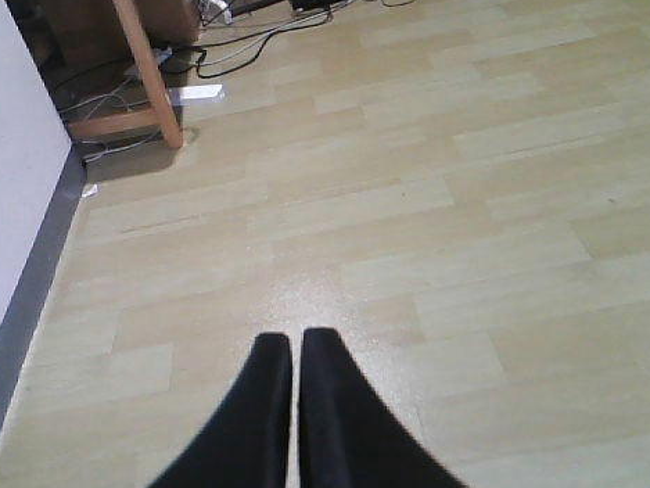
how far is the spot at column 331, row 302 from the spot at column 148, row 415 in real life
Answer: 0.40 m
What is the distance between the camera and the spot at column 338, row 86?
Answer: 2.07 m
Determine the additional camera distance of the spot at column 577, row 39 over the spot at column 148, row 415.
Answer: 0.79 m
